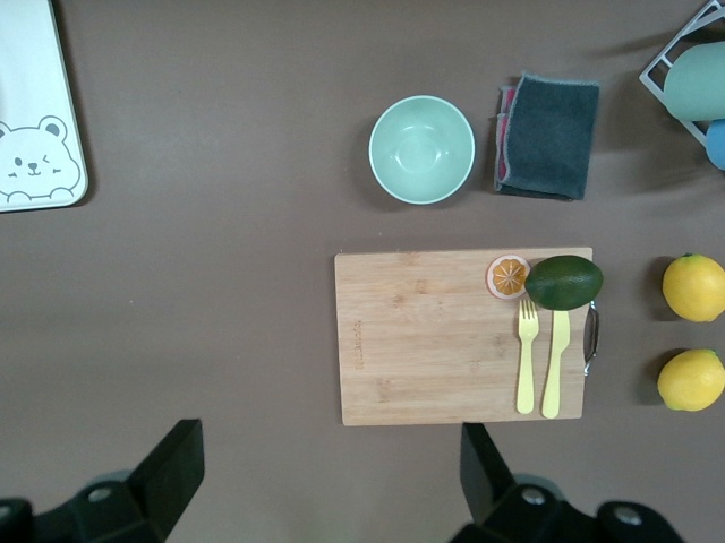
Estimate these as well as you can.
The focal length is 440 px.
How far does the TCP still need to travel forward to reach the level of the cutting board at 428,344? About 0.410 meters, forward only.
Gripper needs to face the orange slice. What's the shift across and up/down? It needs 0.195 meters right and 0.015 meters up.
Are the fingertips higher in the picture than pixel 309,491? Yes.
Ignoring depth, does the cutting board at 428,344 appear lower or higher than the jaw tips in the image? The cutting board at 428,344 is higher in the image.
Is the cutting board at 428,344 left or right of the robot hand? Right for the cutting board at 428,344.
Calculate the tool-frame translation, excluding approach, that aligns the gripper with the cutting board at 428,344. Shift 0.099 meters right and 0.083 meters down.
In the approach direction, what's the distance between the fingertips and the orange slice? 0.396 meters forward.
